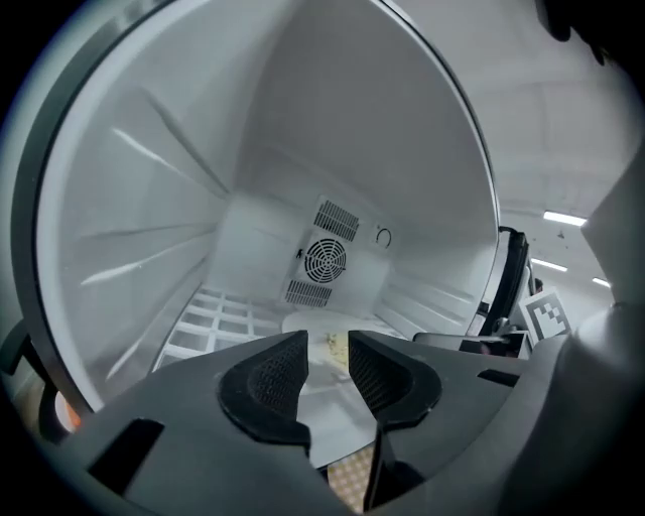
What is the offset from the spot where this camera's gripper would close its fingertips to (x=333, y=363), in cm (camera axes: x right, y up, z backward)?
(-0.3, -5.2, -2.6)

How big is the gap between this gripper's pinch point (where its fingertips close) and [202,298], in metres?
0.16

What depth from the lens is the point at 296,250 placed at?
23.9cm

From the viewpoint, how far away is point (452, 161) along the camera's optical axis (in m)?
0.10

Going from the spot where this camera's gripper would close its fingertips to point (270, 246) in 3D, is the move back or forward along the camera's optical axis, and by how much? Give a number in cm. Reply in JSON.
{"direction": "forward", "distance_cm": 10.8}

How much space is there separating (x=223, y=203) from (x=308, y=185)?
12.6 cm

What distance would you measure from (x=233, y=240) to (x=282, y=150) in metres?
0.14

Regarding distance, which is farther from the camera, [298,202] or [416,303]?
[416,303]

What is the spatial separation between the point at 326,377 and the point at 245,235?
0.642 ft

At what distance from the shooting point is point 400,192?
188mm

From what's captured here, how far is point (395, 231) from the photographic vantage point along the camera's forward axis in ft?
1.08

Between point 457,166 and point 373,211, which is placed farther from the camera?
point 373,211

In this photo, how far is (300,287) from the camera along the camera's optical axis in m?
0.26

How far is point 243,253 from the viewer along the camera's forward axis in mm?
201

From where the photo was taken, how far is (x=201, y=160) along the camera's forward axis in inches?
2.37

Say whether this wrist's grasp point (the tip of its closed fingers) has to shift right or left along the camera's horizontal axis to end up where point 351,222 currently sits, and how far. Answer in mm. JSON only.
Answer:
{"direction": "right", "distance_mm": 35}

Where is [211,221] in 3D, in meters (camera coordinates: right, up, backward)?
(-0.115, 0.037, -0.127)

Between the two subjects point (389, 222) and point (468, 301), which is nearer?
point (468, 301)

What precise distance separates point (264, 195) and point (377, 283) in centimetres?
29.4

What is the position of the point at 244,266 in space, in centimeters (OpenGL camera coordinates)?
(-12.1, -1.2, -20.6)

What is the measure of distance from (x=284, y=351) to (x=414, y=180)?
20.2 cm

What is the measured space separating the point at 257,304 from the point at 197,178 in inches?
6.85

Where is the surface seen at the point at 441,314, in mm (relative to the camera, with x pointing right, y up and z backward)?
(202, -100, -225)

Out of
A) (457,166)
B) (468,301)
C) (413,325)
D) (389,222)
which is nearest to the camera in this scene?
(457,166)

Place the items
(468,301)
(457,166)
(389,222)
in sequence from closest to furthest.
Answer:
(457,166) < (468,301) < (389,222)

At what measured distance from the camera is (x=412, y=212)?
0.22 meters

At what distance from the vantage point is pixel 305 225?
0.23 meters
